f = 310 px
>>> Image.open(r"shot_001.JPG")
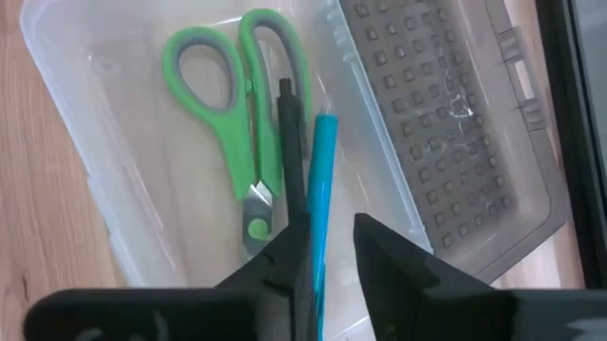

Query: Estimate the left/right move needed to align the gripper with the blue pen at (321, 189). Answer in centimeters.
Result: left by 0.2
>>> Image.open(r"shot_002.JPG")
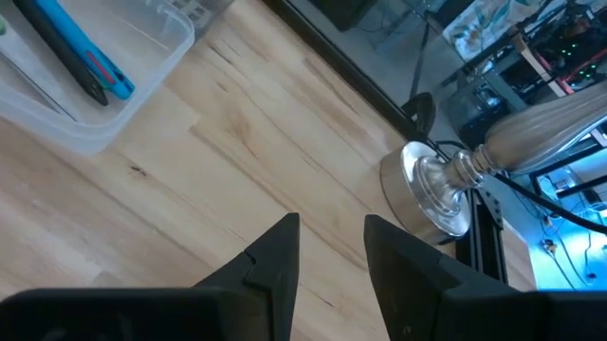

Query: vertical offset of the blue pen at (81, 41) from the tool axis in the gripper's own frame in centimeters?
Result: up by 6.7
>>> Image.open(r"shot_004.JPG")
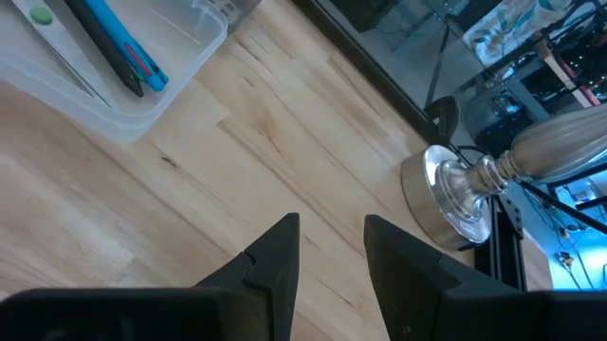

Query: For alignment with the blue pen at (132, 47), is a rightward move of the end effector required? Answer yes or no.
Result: No
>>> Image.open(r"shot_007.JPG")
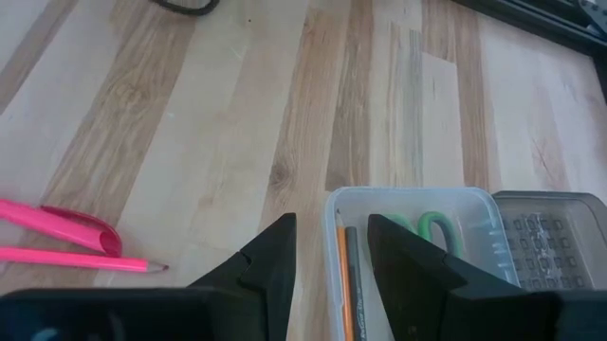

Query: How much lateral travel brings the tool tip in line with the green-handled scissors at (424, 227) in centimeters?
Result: right by 8.0
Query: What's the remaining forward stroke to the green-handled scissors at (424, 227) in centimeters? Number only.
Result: 11.1
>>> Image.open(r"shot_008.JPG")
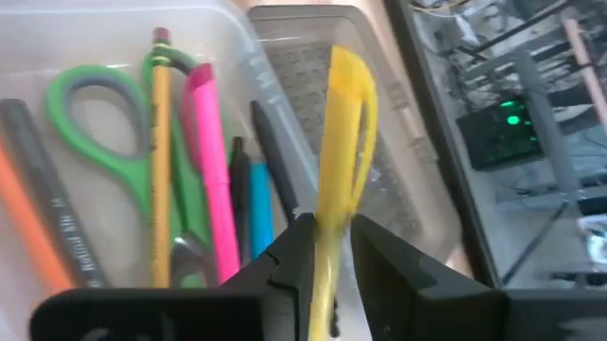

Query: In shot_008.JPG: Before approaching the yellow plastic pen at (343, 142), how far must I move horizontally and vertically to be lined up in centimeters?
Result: right by 0.1, up by 3.2
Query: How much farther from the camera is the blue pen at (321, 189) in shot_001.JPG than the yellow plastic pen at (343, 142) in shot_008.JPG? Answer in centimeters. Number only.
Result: 7.3
